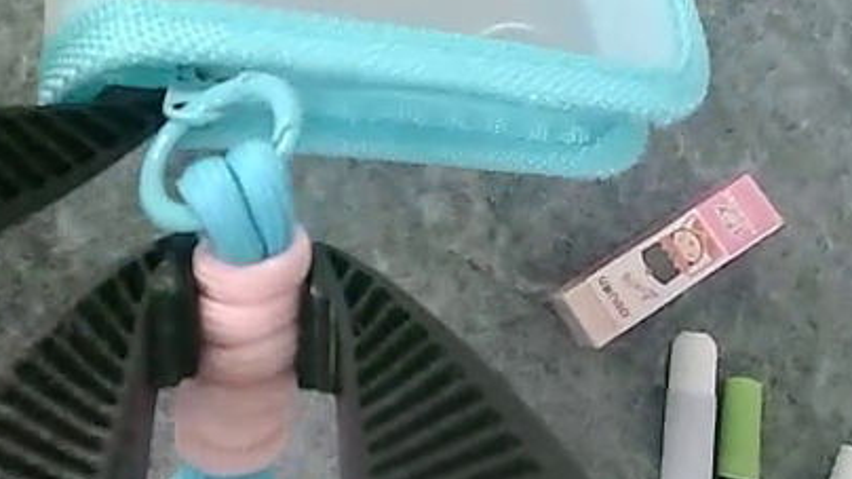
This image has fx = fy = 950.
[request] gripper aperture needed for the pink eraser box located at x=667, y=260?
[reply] approximately 0.6 in
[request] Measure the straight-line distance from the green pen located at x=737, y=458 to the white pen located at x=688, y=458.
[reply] approximately 0.5 in
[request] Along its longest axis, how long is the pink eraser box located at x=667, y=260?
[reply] approximately 2.4 in
